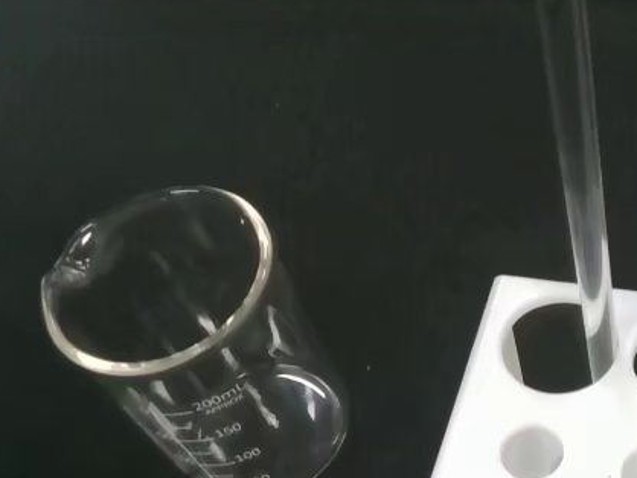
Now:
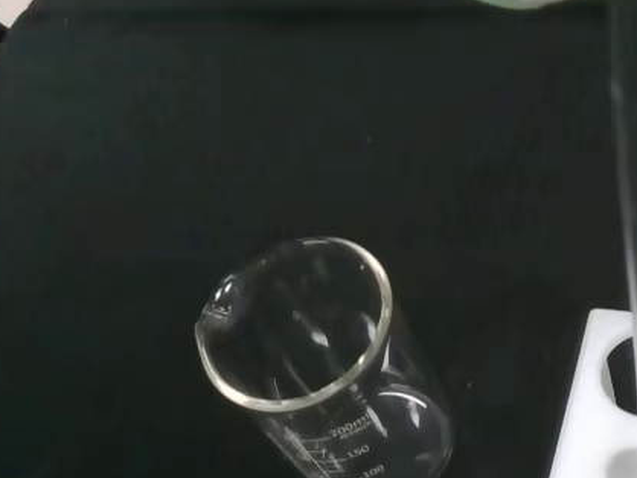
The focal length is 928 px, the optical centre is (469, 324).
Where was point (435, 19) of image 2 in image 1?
out of view
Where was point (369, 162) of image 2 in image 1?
[276, 127]
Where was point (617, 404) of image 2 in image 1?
[520, 379]
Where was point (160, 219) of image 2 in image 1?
[40, 180]
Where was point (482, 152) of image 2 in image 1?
[398, 123]
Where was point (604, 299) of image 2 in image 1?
hidden
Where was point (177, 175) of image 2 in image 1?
[63, 134]
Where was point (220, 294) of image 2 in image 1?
[76, 245]
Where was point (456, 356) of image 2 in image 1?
[356, 336]
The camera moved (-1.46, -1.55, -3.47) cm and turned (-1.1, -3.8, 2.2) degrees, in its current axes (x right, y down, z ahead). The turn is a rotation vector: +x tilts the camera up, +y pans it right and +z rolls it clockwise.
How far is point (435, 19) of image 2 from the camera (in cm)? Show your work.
In image 1: out of view, so can't triangulate
Estimated depth ≈ 54.2 cm
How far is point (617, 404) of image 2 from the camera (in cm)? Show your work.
In image 1: (520, 379)
Lens distortion: small
With the camera's turn undone = (520, 379) rotated by (1.1, 3.8, -2.2) degrees = (584, 358)
Shift in y = 358 − 404 = -46 px
Pixels from centre = 358 − 324 = 34 px
Depth = (focal length × move down − pixels from centre × move ahead) / shift = (928 × (-1.55) − 34 × (-3.47)) / (-46) = (-1438.4 − (-117.98)) / (-46) = -1320.42 / (-46) = 28.7 cm
